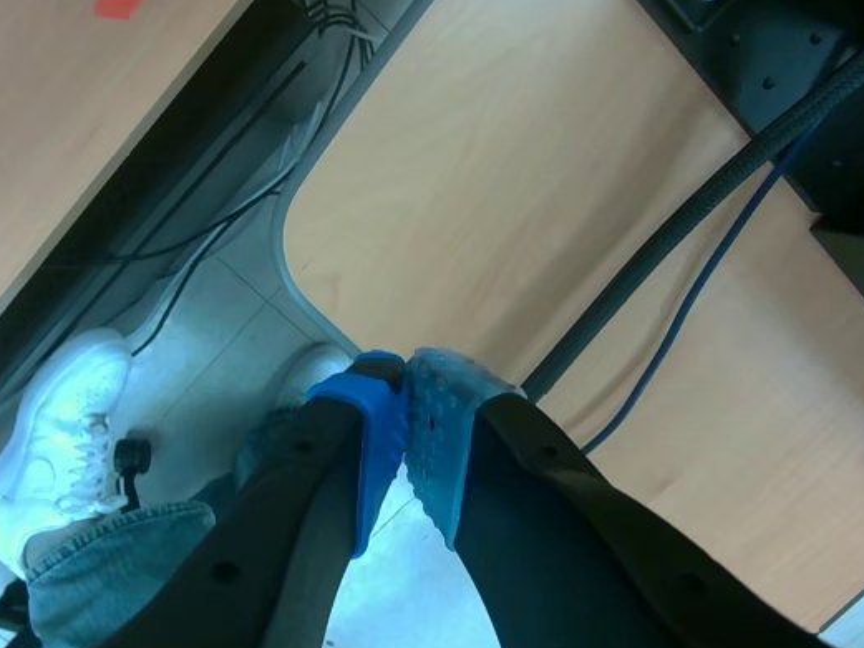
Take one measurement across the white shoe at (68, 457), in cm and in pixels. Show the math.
True span ≈ 25.3 cm
Endpoints: (10, 568), (128, 347)
Apparent span = sqrt((128 - 10)^2 + (568 - 347)^2) = 251 px
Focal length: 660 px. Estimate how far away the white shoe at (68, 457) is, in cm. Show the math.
Distance = focal length * true span / apparent span = 660 * 25.3 / 251 = 66.5 cm
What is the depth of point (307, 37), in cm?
53.1
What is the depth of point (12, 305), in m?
0.560
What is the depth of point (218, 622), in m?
0.061
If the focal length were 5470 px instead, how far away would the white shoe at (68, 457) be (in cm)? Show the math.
Distance = focal length * true span / apparent span = 5470 * 25.3 / 251 = 551.4 cm
